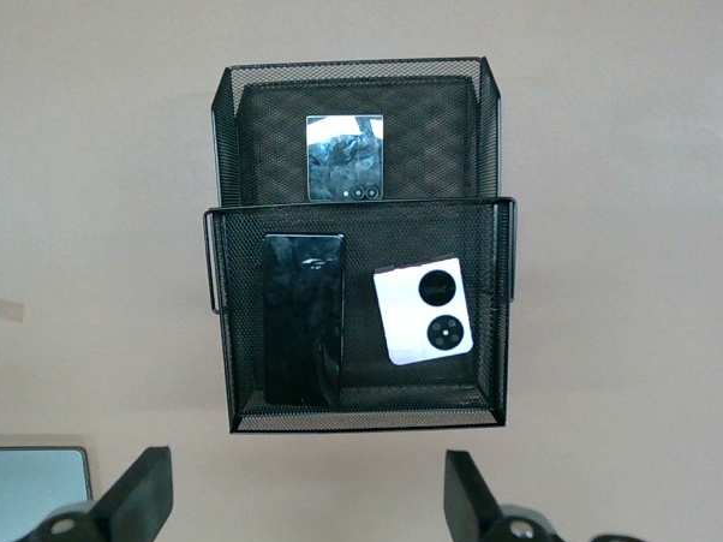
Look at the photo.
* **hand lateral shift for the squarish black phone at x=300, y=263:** Left: 2.3 cm
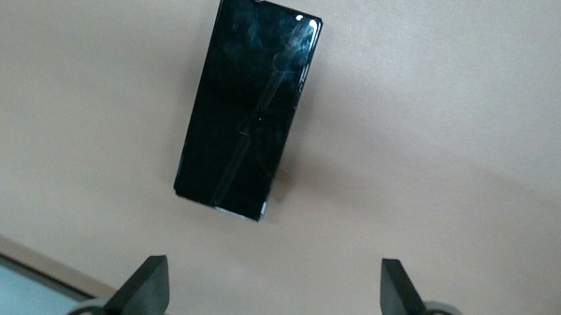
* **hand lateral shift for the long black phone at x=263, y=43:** Left: 1.3 cm
